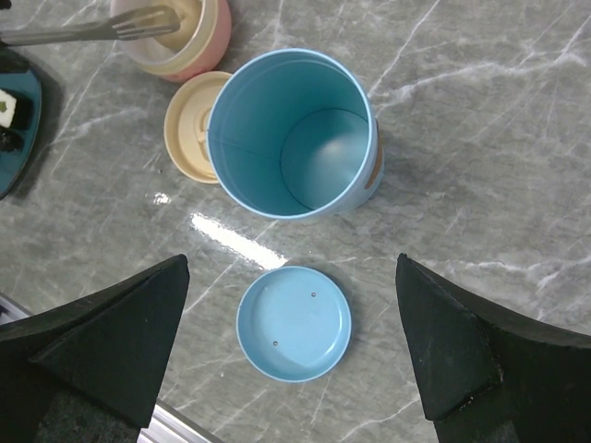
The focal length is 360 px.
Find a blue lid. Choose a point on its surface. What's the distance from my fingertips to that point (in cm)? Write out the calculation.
Where the fingertips would meet: pixel (289, 264), depth ≈ 14.9 cm
Blue lid: pixel (294, 314), depth ≈ 37.6 cm
Forward = object depth − fingertip depth = 37.6 − 14.9 = 22.7 cm
Right of the fingertips ≈ -0.3 cm
Down from the fingertips ≈ 8.0 cm
Total distance = √(forward² + right² + down²) = √(22.7² + (-0.3)² + 8.0²) = 24.1 cm
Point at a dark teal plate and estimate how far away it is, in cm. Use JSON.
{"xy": [25, 83], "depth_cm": 44.7}
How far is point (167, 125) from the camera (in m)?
0.397
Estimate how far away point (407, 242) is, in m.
0.355
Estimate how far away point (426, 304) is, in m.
0.111
